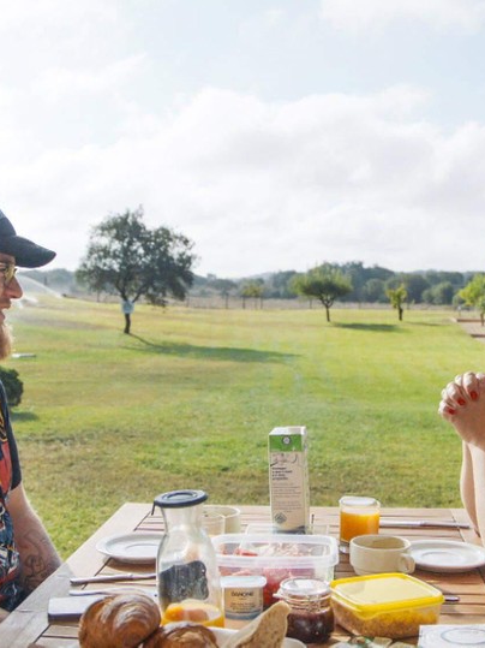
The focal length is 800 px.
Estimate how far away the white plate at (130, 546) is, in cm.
211.9
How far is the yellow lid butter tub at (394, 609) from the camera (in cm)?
154.0
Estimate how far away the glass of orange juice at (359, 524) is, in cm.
217.4
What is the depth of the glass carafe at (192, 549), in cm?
140.1
